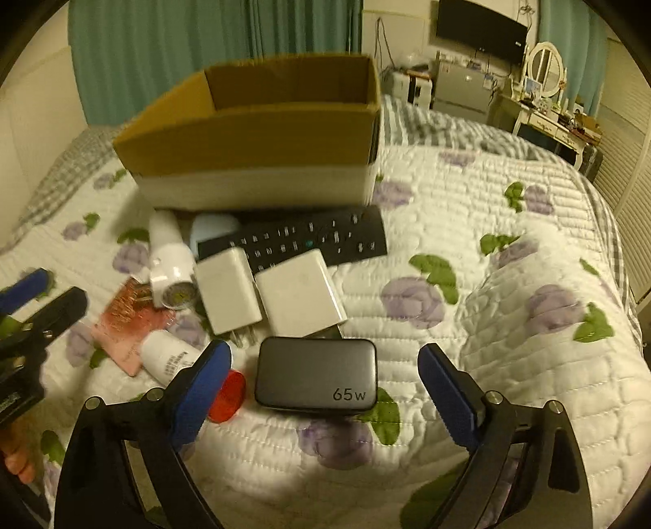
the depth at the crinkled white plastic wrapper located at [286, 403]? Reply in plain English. I can't spot any crinkled white plastic wrapper.
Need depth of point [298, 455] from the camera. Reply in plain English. Measured from the camera, point [298, 455] is 11.5 centimetres away.
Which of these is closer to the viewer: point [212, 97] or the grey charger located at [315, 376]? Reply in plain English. The nearer to the camera, of point [212, 97] and the grey charger located at [315, 376], is the grey charger located at [315, 376].
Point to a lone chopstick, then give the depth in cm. I can't answer that: there isn't a lone chopstick in the photo.
